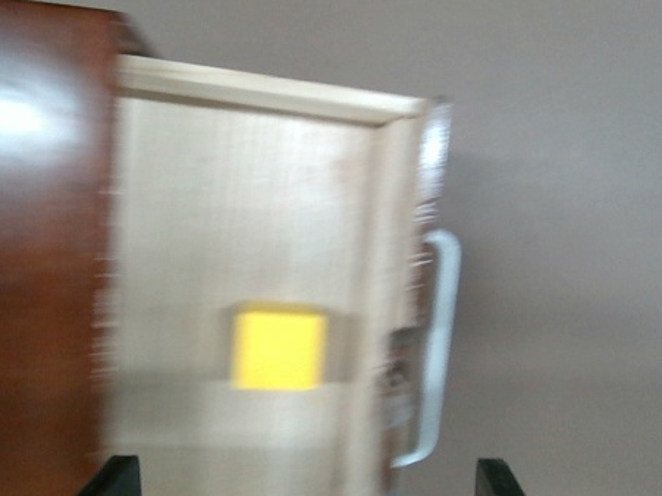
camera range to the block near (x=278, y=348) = 14.0 in
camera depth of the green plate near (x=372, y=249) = Not found
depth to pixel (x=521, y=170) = 20.9 in
